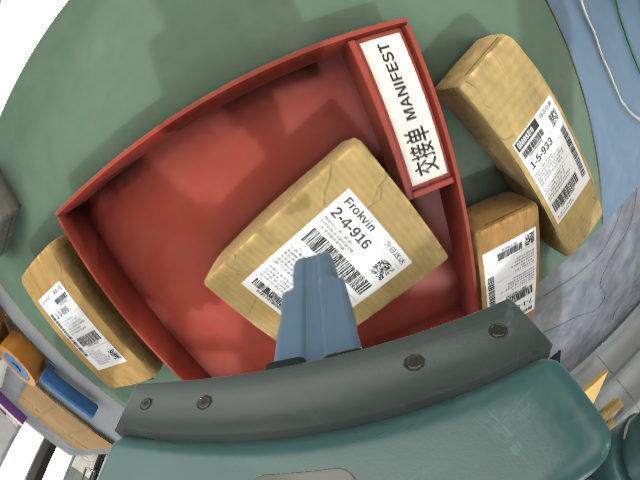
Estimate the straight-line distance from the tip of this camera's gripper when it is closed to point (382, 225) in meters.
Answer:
0.066

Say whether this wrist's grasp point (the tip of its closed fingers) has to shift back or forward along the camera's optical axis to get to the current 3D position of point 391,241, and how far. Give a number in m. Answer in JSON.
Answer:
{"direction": "forward", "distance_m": 0.045}

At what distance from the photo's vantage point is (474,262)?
0.741 feet

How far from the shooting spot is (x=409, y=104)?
17.2 centimetres

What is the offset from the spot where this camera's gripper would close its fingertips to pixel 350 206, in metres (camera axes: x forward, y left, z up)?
(0.033, -0.022, 0.039)

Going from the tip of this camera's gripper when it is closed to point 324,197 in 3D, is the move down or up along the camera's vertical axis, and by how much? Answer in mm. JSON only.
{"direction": "up", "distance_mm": 44}

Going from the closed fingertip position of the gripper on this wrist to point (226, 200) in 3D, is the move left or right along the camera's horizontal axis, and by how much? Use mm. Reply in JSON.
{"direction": "left", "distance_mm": 77}

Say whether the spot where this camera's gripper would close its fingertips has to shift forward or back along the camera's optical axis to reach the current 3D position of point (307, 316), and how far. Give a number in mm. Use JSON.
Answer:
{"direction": "back", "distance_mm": 50}

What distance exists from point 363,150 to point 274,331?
159mm

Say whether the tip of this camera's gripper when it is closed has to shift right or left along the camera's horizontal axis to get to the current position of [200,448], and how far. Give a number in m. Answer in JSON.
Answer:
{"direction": "left", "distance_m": 0.024}

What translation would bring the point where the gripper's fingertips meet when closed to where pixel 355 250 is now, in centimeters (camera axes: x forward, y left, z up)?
(4.7, -2.7, 0.9)

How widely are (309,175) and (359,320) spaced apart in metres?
0.123

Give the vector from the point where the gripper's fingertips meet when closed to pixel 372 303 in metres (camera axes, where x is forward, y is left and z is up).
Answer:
(0.068, -0.044, -0.034)

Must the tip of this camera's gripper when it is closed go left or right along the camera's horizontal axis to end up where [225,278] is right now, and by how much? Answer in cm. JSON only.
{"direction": "left", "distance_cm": 6.9}

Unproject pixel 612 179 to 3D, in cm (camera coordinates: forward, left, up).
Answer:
(24.3, -41.8, 8.6)

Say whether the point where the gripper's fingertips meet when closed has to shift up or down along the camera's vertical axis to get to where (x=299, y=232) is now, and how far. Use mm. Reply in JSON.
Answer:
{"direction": "up", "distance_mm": 22}

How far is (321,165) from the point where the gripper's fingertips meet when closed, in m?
0.079

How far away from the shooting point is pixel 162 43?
0.174 m

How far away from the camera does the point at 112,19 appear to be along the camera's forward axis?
6.04 inches

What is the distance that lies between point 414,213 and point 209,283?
0.160 metres
